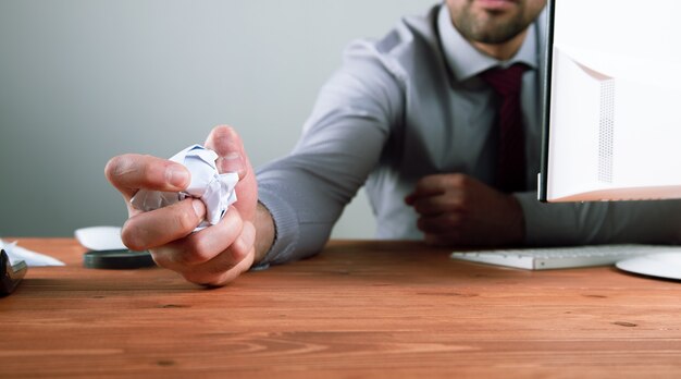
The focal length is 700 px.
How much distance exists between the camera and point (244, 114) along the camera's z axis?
2559 mm

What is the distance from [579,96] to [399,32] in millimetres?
751

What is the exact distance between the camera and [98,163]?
2562mm

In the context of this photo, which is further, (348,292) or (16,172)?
(16,172)

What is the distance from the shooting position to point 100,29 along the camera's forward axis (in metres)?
2.48

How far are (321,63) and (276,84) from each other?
0.60ft

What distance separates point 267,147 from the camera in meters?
2.59

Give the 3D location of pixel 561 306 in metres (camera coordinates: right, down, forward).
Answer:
(0.21, 0.11, 0.67)

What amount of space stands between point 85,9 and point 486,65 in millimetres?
1644

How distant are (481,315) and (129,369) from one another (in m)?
0.31

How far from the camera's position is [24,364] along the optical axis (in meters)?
0.44

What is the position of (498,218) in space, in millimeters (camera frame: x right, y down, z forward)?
(281, 51, 1240)

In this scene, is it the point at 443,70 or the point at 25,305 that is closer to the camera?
the point at 25,305

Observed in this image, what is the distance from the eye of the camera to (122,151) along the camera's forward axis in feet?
8.49

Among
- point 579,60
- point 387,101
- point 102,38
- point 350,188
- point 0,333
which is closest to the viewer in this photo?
point 0,333

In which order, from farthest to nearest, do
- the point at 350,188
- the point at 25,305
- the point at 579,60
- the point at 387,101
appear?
the point at 387,101
the point at 350,188
the point at 579,60
the point at 25,305

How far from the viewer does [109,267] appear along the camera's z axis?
86 cm

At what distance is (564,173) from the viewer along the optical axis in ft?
2.62

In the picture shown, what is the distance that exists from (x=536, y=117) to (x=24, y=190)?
1879mm

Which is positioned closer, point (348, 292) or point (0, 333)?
point (0, 333)

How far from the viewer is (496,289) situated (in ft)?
2.50

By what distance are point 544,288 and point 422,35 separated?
32.5 inches

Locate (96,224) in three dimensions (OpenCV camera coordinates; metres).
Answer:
(-0.89, 0.13, 2.55)
